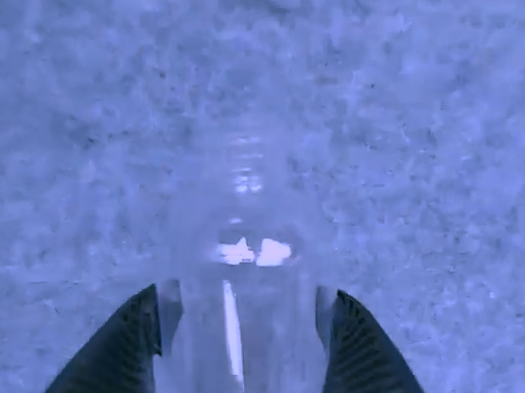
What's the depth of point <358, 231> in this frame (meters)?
About 0.143 m.
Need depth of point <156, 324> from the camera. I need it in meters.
About 0.110 m.
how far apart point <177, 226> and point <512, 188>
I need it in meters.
About 0.103 m.
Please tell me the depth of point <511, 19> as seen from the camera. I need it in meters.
About 0.130 m.
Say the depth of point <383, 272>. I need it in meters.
About 0.146 m.
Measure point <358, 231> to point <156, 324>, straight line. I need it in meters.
About 0.068 m.
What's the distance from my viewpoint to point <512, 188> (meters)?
About 0.141 m.
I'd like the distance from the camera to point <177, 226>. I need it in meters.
About 0.136 m.
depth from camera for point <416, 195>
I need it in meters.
About 0.141 m.
